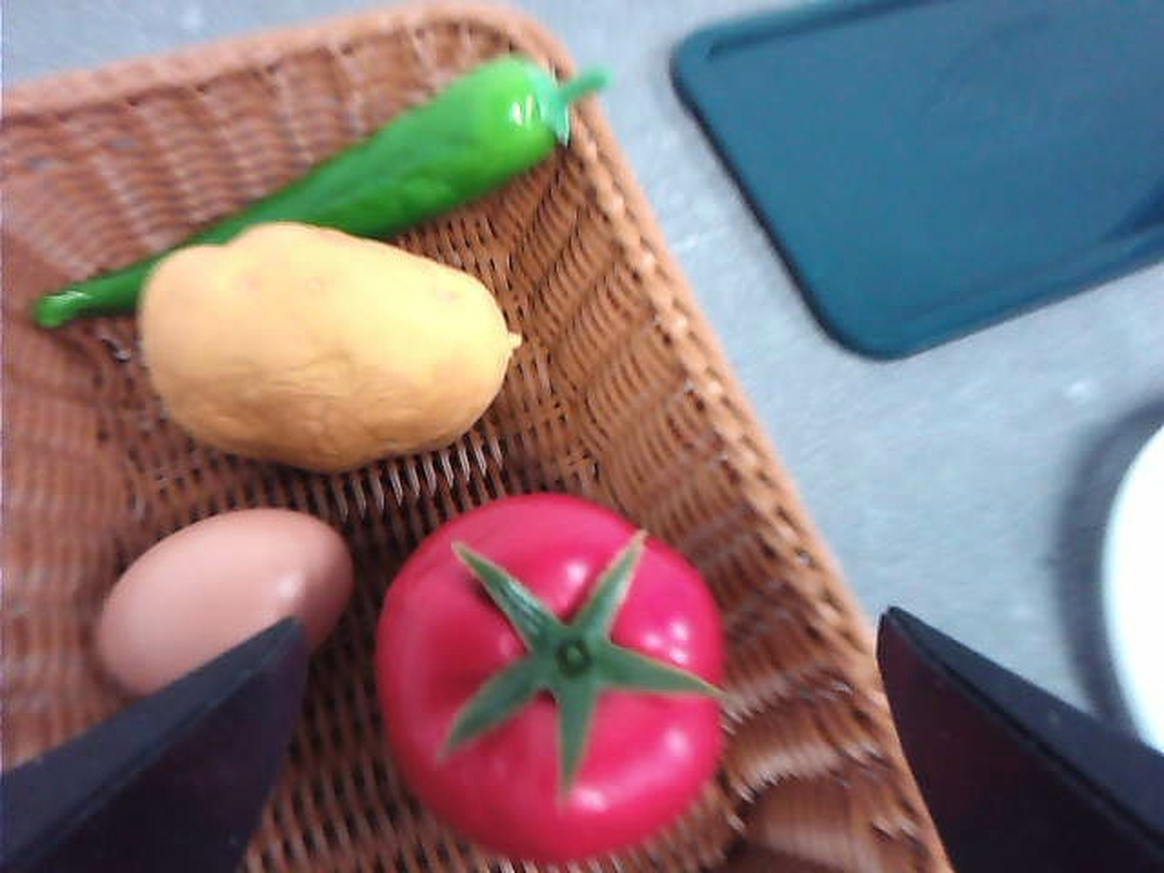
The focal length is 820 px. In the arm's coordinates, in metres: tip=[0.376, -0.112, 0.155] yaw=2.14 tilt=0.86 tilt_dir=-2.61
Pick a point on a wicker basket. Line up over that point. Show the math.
Wicker basket: at (719, 473)
Going straight down, the gripper lands at: (593, 698)
Error right in the picture ≈ 0.034 m
Error up in the picture ≈ 0.061 m
Picture right, in the arm's axes = (cos(yaw), sin(yaw)) = (cos(2.14), sin(2.14)) = (-0.539, 0.842)
Picture up, in the arm's axes = (-sin(yaw), cos(yaw)) = (-0.842, -0.539)
Move = error right × picture right + error up × picture up = 0.034 × (-0.539, 0.842) + 0.061 × (-0.842, -0.539) = (-0.070, -0.004) m
Goal = tip + move = (0.376, -0.112) + (-0.070, -0.004) = (0.306, -0.116) m
Distance to move = √((-0.070)² + (-0.004)²) = 0.070 m
Lined up to begin with (within 0.02 m)? 0.070 ≥ 0.02, so no
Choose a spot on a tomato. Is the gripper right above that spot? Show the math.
Tomato: at (555, 679)
Going straight down, the gripper lands at: (593, 698)
Error right in the picture ≈ -0.007 m
Error up in the picture ≈ 0.003 m
Picture right, in the arm's axes = (cos(yaw), sin(yaw)) = (cos(2.14), sin(2.14)) = (-0.539, 0.842)
Picture up, in the arm's axes = (-sin(yaw), cos(yaw)) = (-0.842, -0.539)
Move = error right × picture right + error up × picture up = -0.007 × (-0.539, 0.842) + 0.003 × (-0.842, -0.539) = (0.001, -0.008) m
Goal = tip + move = (0.376, -0.112) + (0.001, -0.008) = (0.377, -0.120) m
Distance to move = √(0.001² + (-0.008)²) = 0.008 m
Lined up (within 0.02 m)? 0.008 < 0.02, so yes
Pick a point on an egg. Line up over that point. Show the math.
Egg: at (224, 593)
Going straight down, the gripper lands at: (593, 698)
Error right in the picture ≈ -0.087 m
Error up in the picture ≈ 0.029 m
Picture right, in the arm's axes = (cos(yaw), sin(yaw)) = (cos(2.14), sin(2.14)) = (-0.539, 0.842)
Picture up, in the arm's axes = (-sin(yaw), cos(yaw)) = (-0.842, -0.539)
Move = error right × picture right + error up × picture up = -0.087 × (-0.539, 0.842) + 0.029 × (-0.842, -0.539) = (0.022, -0.089) m
Goal = tip + move = (0.376, -0.112) + (0.022, -0.089) = (0.398, -0.201) m
Distance to move = √(0.022² + (-0.089)²) = 0.092 m
Lined up to begin with (within 0.02 m)? 0.092 ≥ 0.02, so no
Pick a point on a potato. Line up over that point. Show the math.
Potato: at (319, 344)
Going straight down, the gripper lands at: (593, 698)
Error right in the picture ≈ -0.067 m
Error up in the picture ≈ 0.086 m
Picture right, in the arm's axes = (cos(yaw), sin(yaw)) = (cos(2.14), sin(2.14)) = (-0.539, 0.842)
Picture up, in the arm's axes = (-sin(yaw), cos(yaw)) = (-0.842, -0.539)
Move = error right × picture right + error up × picture up = -0.067 × (-0.539, 0.842) + 0.086 × (-0.842, -0.539) = (-0.036, -0.103) m
Goal = tip + move = (0.376, -0.112) + (-0.036, -0.103) = (0.340, -0.215) m
Distance to move = √((-0.036)² + (-0.103)²) = 0.109 m
Lined up to begin with (within 0.02 m)? 0.109 ≥ 0.02, so no
